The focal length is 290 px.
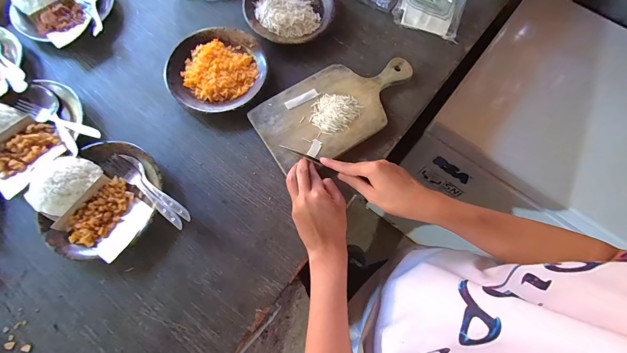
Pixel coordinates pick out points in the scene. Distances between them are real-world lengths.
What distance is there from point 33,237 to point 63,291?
103mm

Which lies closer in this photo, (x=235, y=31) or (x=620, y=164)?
(x=235, y=31)

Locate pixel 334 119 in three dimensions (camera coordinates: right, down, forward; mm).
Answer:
(36, -100, 514)

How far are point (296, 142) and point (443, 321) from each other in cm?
33.5

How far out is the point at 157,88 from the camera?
55.5cm

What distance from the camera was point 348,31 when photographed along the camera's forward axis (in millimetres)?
603

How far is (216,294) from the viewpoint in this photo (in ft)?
1.447

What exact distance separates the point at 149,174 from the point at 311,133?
27.9 cm

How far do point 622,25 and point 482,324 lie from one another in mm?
990

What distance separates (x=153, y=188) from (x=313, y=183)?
0.844 ft

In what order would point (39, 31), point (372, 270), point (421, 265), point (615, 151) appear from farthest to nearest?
1. point (372, 270)
2. point (615, 151)
3. point (39, 31)
4. point (421, 265)

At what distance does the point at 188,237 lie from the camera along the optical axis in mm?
465

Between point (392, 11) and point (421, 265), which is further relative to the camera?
point (392, 11)

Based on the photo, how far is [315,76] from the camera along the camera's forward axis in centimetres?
55.0

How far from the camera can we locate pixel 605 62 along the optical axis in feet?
2.678

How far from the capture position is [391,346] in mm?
359

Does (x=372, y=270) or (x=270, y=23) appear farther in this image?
(x=372, y=270)

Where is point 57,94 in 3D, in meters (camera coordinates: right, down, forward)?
(-0.463, -0.149, 0.526)

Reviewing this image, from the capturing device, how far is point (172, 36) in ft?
1.947

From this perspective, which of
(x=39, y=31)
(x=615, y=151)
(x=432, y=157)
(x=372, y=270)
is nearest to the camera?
(x=39, y=31)

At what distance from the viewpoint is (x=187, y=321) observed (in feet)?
1.415

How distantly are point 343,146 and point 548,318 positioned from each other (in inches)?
13.93

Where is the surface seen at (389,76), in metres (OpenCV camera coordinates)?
(0.146, -0.193, 0.560)
